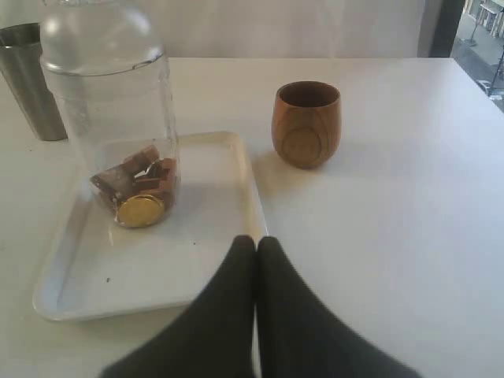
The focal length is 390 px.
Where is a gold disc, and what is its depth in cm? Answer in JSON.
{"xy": [142, 210], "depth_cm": 35.5}
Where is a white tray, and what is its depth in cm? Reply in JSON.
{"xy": [105, 269], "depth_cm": 33.5}
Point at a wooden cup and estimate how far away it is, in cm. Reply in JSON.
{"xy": [307, 113], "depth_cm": 40.4}
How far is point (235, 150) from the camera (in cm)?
48.3
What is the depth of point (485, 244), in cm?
35.1
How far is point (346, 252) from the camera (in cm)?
34.6
